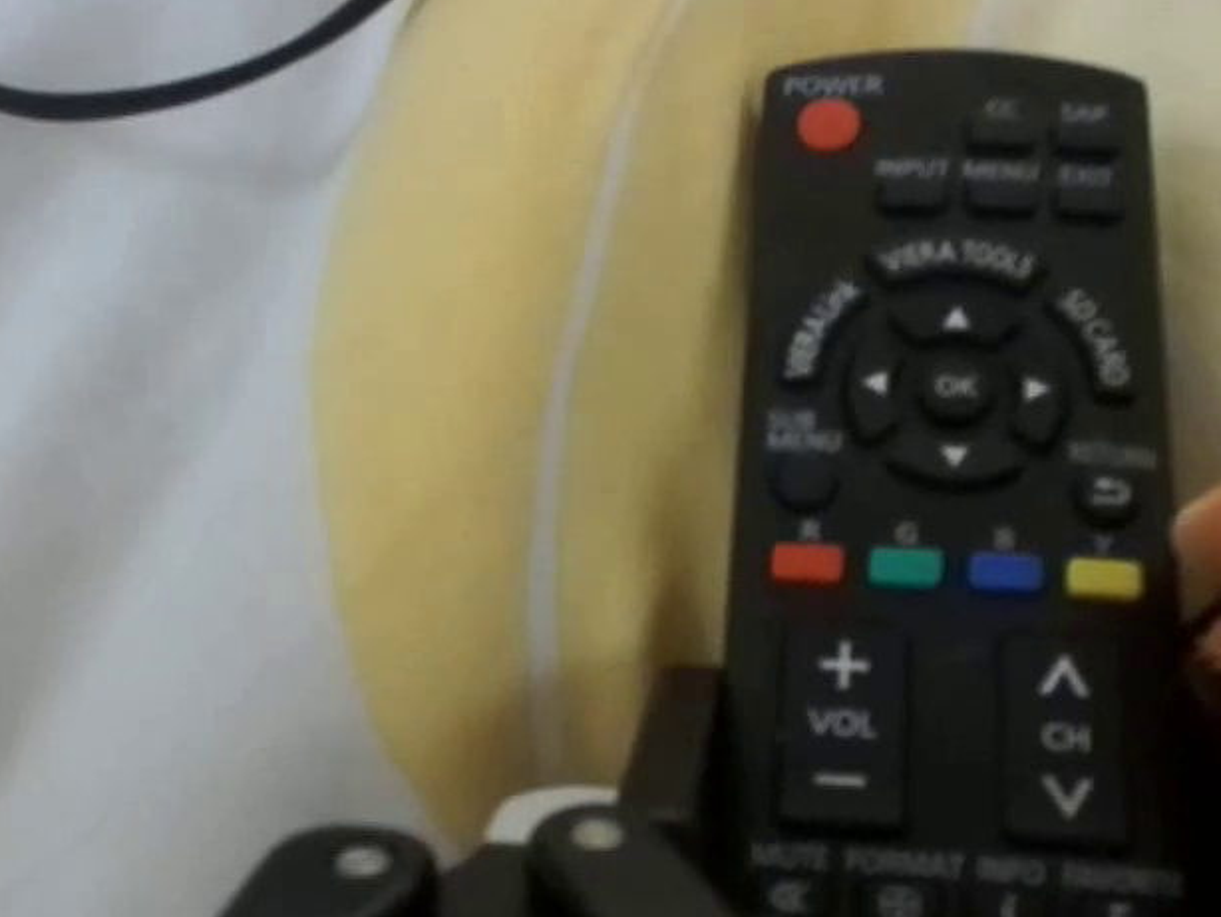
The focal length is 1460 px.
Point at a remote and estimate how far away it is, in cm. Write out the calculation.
Position in the image: (953, 595)
Endpoints: (731, 569), (1171, 550)
Apparent size = √((1171 − 731)² + (569 − 550)²) = 440 px
True size ≈ 4.5 cm
Distance = focal length × true size ÷ apparent size = 1460 × 4.5 ÷ 440 = 14.9 cm
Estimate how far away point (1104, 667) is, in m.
0.14
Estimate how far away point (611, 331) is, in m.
0.17
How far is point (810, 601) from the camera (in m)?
0.15
